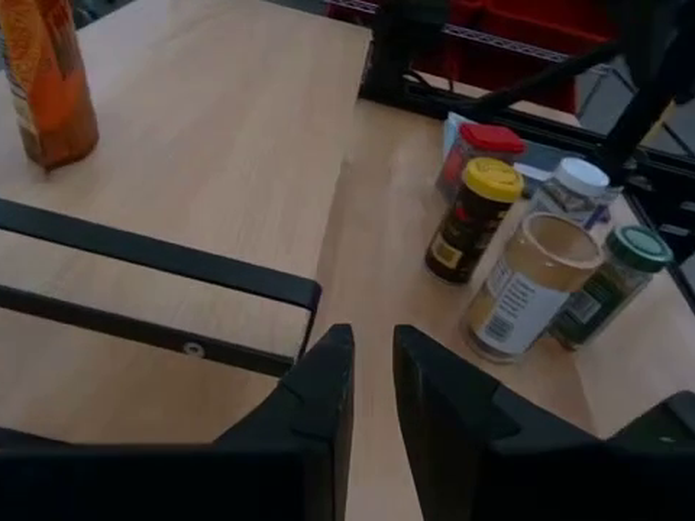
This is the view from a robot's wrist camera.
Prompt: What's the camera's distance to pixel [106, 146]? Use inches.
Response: 8.8 in

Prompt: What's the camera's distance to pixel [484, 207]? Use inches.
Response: 15.1 in

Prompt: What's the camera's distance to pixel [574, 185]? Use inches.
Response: 16.7 in

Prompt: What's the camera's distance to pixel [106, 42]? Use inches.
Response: 12.3 in

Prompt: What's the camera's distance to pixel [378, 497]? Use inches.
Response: 11.0 in

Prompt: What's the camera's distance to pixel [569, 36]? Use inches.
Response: 71.2 in

